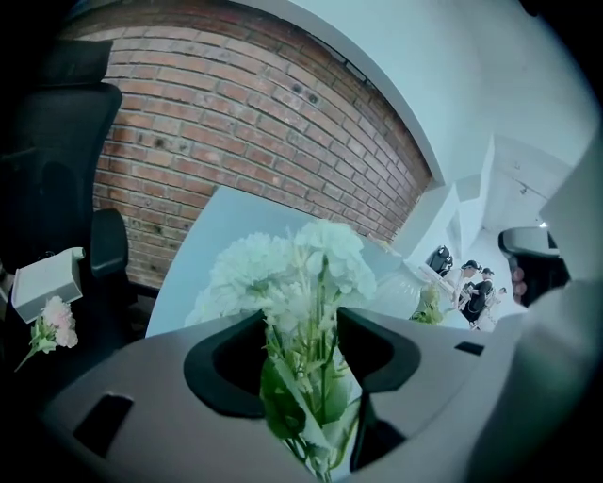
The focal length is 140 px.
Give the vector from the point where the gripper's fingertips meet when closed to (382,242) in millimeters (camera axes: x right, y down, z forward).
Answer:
(531, -29, 799)

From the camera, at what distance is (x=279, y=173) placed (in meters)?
0.537

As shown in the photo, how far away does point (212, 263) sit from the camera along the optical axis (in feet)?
0.583

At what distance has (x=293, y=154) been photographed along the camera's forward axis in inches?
20.24

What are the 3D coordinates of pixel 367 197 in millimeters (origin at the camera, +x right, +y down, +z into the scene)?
(368, -240, 761)

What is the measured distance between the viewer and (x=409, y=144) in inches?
25.65

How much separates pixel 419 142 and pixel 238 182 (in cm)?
97.9

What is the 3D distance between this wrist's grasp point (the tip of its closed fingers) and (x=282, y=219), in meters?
0.372

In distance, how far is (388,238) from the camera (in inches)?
41.65

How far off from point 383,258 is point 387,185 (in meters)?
0.461

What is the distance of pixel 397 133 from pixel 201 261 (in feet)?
3.245

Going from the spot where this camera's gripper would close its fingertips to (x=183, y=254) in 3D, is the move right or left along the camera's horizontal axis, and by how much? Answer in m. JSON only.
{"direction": "left", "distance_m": 0.174}

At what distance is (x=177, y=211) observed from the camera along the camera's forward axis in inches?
17.93

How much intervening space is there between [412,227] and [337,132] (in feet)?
3.027

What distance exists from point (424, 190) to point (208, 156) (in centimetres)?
141.6

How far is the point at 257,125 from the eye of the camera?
16.33 inches

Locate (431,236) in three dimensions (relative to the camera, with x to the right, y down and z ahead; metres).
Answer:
(1.049, -0.026, 0.945)

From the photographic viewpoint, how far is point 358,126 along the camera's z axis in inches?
20.63

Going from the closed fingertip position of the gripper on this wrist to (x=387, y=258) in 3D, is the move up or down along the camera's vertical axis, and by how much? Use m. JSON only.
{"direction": "down", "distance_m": 0.047}

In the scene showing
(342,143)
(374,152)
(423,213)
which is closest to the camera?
(342,143)

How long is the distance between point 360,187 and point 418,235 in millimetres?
666

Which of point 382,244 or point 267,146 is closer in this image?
point 267,146

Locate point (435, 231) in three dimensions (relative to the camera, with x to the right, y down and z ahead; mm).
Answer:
(1106, -66, 942)

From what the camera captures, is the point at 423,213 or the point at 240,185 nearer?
the point at 240,185

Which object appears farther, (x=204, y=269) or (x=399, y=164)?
(x=399, y=164)

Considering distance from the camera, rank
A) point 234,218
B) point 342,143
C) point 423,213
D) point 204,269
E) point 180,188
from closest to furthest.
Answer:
point 204,269, point 234,218, point 180,188, point 342,143, point 423,213

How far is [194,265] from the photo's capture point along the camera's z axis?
15.9cm
